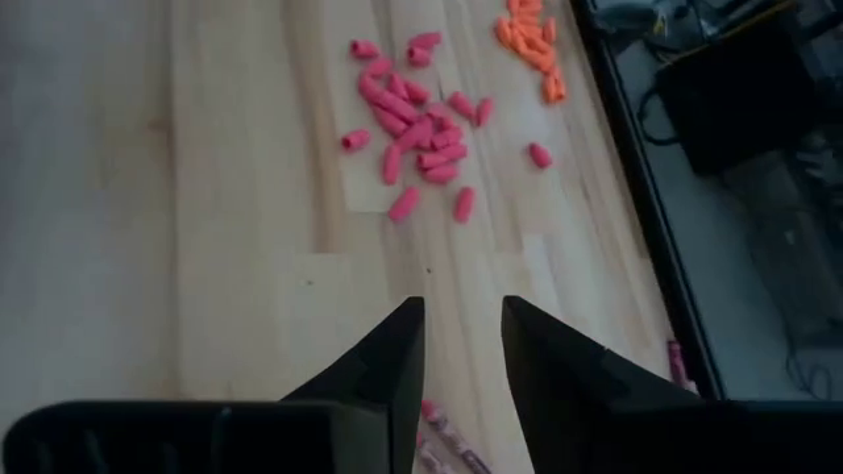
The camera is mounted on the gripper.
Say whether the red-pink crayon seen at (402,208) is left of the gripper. Yes.
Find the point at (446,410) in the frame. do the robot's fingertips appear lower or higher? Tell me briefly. In the frame, the robot's fingertips appear higher than the point at (446,410).
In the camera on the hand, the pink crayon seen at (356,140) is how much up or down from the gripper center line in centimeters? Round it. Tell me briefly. Nudge it 2 cm up.
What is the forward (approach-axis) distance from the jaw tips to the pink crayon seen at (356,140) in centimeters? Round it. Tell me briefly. Around 19 cm forward.
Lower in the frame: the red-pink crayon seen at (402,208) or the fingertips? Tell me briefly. The fingertips are lower in the frame.
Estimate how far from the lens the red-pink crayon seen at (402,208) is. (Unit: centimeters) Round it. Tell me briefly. It's roughly 28 cm from the lens.
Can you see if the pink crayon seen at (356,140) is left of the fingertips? Yes.
